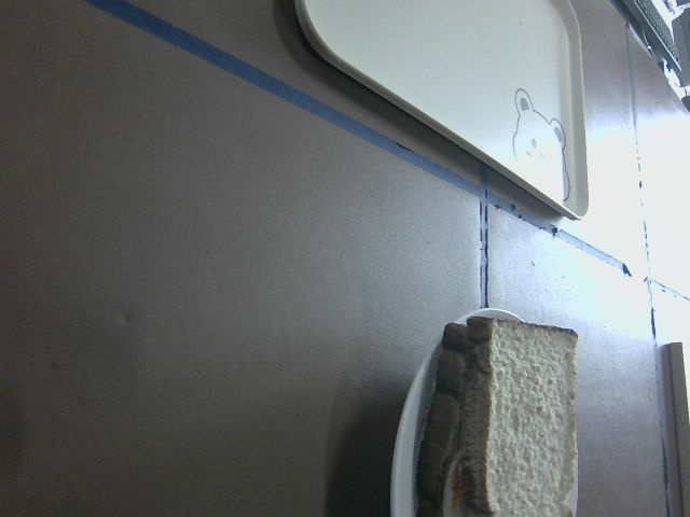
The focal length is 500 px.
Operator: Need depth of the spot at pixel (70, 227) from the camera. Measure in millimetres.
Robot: It's 186 mm away.
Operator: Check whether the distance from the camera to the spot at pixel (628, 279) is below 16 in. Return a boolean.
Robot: false
